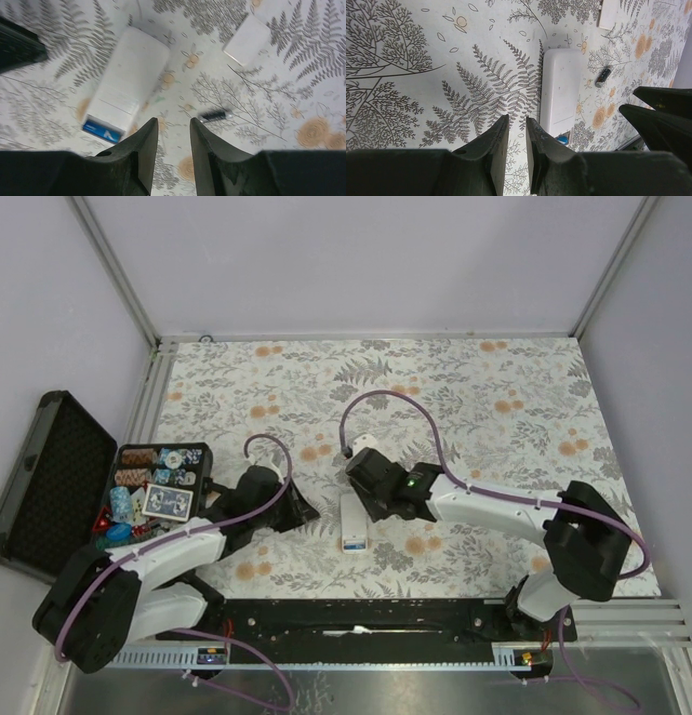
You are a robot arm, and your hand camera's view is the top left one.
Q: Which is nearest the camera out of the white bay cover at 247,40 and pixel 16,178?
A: pixel 16,178
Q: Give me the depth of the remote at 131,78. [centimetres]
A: 18.3
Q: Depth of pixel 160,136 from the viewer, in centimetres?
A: 22.4
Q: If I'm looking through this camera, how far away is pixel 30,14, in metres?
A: 0.176
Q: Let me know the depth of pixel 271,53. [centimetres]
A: 20.6
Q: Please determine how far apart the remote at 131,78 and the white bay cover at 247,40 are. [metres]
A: 0.134
